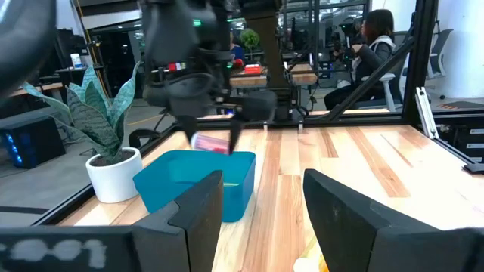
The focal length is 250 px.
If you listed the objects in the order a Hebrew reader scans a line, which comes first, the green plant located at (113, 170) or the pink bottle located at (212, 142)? the pink bottle
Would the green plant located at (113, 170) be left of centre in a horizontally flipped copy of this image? no
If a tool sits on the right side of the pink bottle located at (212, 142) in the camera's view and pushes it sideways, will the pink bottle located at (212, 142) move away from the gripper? yes
